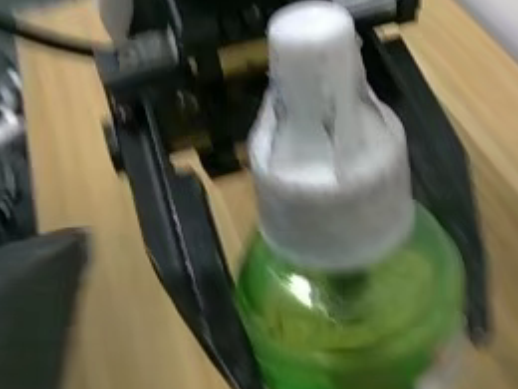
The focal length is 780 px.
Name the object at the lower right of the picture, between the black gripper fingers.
A bottle
is the white cap at (x=327, y=146) thinner than 5 cm across
Yes or no?
yes
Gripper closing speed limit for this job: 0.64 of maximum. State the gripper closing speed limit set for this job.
0.64 of maximum
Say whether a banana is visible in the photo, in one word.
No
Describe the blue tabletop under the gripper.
It's not blue; it's light wood-coloured.
